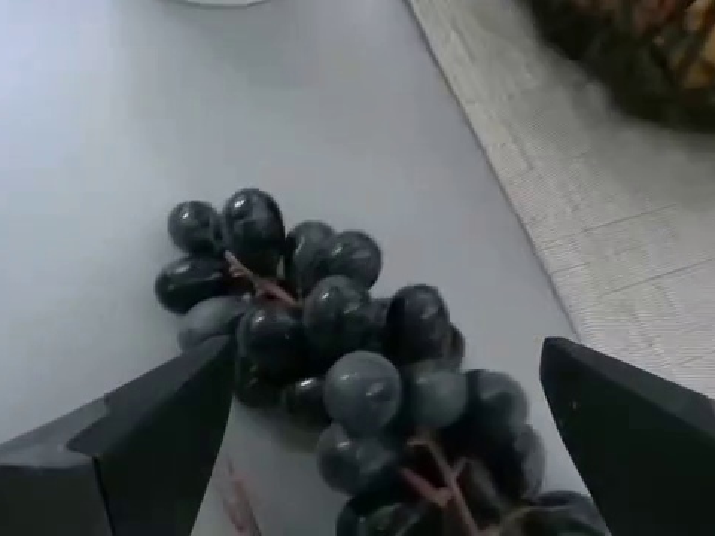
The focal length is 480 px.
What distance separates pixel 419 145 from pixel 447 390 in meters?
0.102

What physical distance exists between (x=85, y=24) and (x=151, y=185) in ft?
0.241

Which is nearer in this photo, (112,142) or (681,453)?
(681,453)

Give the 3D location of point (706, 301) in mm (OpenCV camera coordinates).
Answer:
(127, 12, 176)

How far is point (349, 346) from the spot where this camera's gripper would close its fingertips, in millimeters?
10

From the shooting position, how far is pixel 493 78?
0.649ft

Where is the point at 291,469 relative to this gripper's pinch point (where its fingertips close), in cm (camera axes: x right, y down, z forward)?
(-2.6, 3.6, 2.3)

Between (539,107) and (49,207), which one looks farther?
(539,107)

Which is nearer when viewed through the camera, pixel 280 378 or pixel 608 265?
pixel 280 378

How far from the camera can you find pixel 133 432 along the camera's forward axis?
6.4cm

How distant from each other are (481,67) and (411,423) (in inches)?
6.02

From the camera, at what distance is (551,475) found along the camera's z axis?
0.145m

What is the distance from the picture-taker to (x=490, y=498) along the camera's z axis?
0.109 meters

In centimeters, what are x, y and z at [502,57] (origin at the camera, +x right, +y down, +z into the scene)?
(6.1, -8.8, 20.3)

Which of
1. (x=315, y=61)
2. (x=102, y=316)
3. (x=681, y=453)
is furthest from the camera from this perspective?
(x=315, y=61)

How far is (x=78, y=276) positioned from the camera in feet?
0.467

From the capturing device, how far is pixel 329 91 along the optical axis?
0.182 metres

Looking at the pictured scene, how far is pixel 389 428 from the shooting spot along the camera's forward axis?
107 mm

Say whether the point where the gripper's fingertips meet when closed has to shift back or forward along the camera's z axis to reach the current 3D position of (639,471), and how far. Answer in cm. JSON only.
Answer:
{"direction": "back", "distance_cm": 3.3}

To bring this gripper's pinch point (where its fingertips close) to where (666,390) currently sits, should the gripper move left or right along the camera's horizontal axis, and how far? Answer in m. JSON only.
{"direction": "right", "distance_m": 0.042}

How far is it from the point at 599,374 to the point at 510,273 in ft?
0.274

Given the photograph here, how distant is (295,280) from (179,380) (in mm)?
50

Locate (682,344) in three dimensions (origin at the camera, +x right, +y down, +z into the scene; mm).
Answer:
(113, 27, 168)

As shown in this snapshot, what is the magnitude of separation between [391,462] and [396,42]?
16.3 cm

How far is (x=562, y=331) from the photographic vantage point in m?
0.162

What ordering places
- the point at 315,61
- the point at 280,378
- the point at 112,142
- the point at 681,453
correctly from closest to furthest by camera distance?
the point at 681,453
the point at 280,378
the point at 112,142
the point at 315,61

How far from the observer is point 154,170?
159 millimetres
